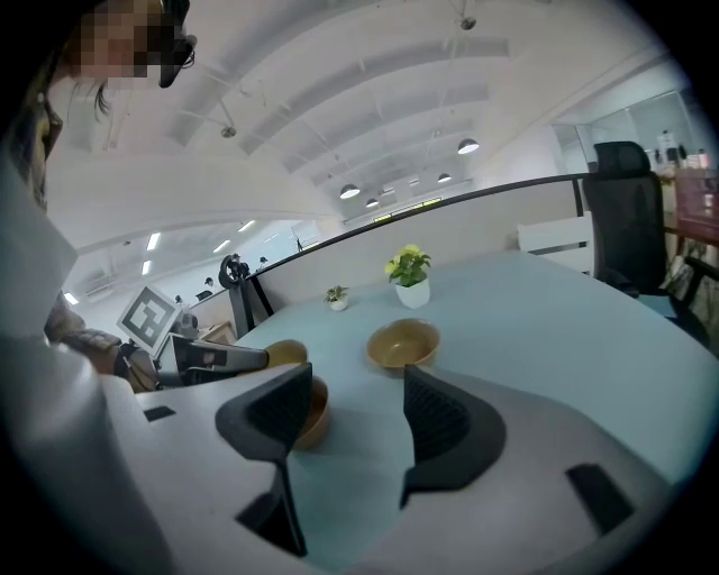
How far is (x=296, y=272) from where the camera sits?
86.6 cm

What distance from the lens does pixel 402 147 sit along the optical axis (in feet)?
12.357

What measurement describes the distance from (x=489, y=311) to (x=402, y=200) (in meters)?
5.771

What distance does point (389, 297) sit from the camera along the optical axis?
554 mm

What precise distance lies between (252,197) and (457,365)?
4.026 m

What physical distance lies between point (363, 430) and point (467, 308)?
0.313 metres

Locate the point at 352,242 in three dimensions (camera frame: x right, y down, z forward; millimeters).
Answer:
(-38, -179, 737)

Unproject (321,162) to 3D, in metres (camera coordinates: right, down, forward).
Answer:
(-1.008, -3.124, 3.791)

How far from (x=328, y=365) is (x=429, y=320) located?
0.234 m

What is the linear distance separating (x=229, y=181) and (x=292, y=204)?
1720mm

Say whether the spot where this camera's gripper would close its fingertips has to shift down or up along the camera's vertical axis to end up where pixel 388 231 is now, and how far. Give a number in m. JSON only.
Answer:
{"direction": "up", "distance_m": 0.264}

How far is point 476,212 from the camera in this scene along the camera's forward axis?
56.3cm

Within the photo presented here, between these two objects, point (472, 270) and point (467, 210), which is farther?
point (467, 210)

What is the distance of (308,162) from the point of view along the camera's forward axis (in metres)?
3.641

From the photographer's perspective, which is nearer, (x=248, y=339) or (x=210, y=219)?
(x=248, y=339)

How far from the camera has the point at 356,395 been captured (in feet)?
0.740

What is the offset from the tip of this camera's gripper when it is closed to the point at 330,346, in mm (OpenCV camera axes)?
(-65, 102, 280)

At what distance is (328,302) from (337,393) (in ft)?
1.152

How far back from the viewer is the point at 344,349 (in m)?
0.356

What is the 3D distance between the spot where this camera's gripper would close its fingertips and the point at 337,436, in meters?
0.155

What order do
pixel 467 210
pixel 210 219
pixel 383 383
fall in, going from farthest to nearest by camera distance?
pixel 210 219 > pixel 467 210 > pixel 383 383

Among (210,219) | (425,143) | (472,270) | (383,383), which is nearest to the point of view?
(383,383)

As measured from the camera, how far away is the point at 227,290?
1.041 m

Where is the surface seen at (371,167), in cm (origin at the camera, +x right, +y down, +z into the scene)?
(31.7, -341.5, 446.5)

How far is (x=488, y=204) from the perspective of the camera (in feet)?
1.771

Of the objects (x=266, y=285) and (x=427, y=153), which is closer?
(x=266, y=285)

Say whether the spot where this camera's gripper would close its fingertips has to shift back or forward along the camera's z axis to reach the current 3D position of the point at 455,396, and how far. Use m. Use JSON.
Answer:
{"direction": "back", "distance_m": 0.057}
